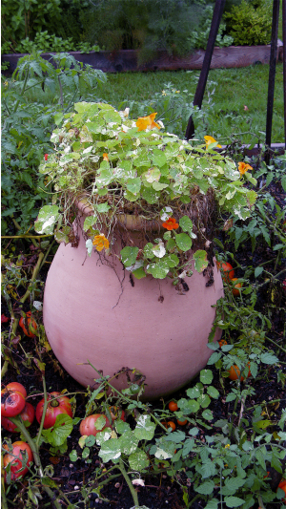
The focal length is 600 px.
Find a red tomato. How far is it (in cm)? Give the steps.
Pixel: (17, 459)
Opposite edges: (11, 479), (21, 441)
Size in pixels = √((21 − 11)² + (479 − 441)²) = 39 px
Physical size ≈ 8.7 cm
Distance from the camera = focal length × physical size / size in pixels = 600 × 8.7 / 39 = 133.8 cm
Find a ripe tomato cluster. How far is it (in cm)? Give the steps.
Pixel: (92, 420)
Opposite edges: (79, 431), (123, 411)
Size in pixels = √((123 − 79)² + (431 − 411)²) = 48 px
Physical size ≈ 11.1 cm
Distance from the camera = focal length × physical size / size in pixels = 600 × 11.1 / 48 = 138.8 cm
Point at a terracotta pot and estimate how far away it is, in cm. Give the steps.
Pixel: (126, 320)
Opposite edges: (46, 291), (210, 350)
Size in pixels = √((210 − 46)² + (350 − 291)²) = 174 px
Physical size ≈ 40.2 cm
Distance from the camera = focal length × physical size / size in pixels = 600 × 40.2 / 174 = 138.6 cm
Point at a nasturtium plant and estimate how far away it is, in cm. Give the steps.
Pixel: (138, 190)
Opposite edges: (51, 154), (247, 217)
Size in pixels = √((247 − 51)² + (217 − 154)²) = 206 px
Physical size ≈ 44.2 cm
Distance from the camera = focal length × physical size / size in pixels = 600 × 44.2 / 206 = 128.7 cm
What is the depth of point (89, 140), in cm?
130.2
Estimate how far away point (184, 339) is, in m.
1.386
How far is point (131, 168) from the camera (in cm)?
121.5
